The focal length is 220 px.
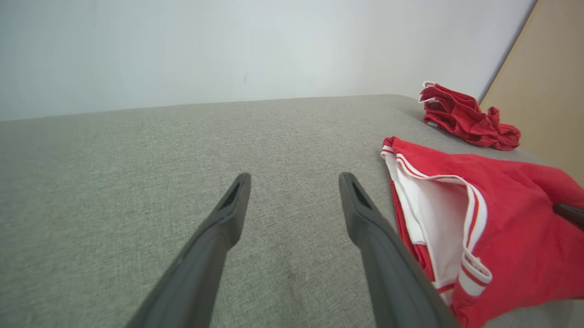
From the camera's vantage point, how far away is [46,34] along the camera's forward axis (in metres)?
0.343

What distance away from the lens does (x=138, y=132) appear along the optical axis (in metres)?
0.251

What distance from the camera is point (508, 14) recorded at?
86.6 cm

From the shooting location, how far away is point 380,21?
62.6 centimetres

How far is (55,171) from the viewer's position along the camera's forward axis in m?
0.182

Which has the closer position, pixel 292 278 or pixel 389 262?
pixel 389 262

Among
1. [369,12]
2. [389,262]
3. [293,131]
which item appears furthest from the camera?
[369,12]

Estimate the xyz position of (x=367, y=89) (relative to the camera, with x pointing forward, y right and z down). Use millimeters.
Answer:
(741, 264, -230)

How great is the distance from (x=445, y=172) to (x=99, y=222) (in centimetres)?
29.7

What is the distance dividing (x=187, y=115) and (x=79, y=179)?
0.159 metres

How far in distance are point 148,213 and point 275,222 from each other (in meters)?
0.095

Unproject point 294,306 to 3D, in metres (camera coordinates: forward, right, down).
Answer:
(0.133, 0.003, 0.090)

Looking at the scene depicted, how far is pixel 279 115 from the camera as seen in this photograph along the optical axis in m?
0.346

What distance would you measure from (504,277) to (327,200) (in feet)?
0.445

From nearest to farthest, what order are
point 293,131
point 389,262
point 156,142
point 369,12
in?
point 389,262, point 156,142, point 293,131, point 369,12

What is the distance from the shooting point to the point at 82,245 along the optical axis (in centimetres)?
13.6

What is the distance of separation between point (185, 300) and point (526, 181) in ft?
1.017

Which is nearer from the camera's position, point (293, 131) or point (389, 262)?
point (389, 262)

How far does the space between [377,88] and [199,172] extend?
721 mm

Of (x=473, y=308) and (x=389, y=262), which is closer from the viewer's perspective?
(x=389, y=262)

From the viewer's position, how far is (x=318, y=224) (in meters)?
0.181

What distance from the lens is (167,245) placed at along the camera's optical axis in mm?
146

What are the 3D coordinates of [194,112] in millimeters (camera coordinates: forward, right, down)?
(326, -139, -68)
